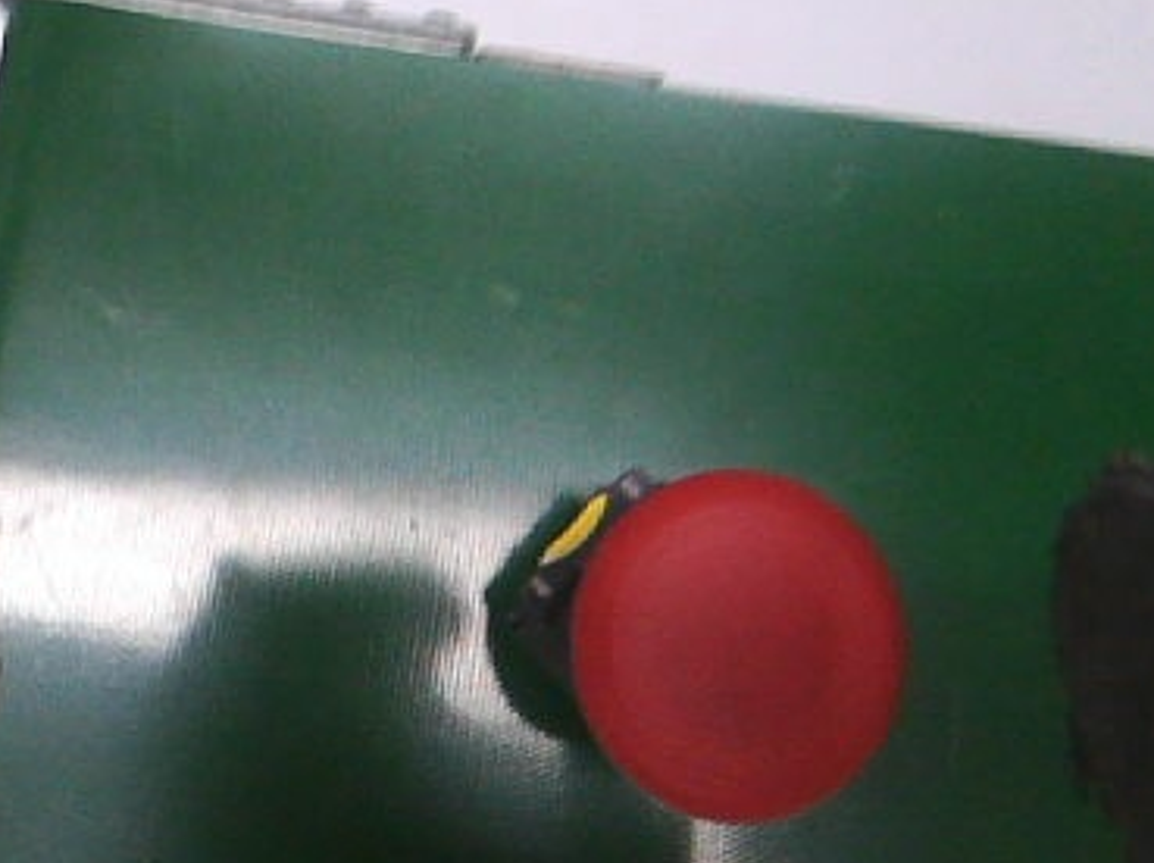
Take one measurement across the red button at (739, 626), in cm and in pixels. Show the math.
Physical size ≈ 4.0 cm
Edge pixels: (739, 473), (739, 820)
Size in pixels = 820 − 473 = 347 px
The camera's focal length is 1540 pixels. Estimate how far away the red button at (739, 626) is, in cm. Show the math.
Depth = focal length × physical size ÷ size in pixels = 1540 × 4.0 ÷ 347 = 17.8 cm
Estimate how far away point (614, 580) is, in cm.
18.6
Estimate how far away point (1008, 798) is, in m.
0.24
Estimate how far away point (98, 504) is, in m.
0.24
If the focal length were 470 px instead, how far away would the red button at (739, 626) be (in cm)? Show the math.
Depth = focal length × physical size ÷ size in pixels = 470 × 4.0 ÷ 347 = 5.4 cm
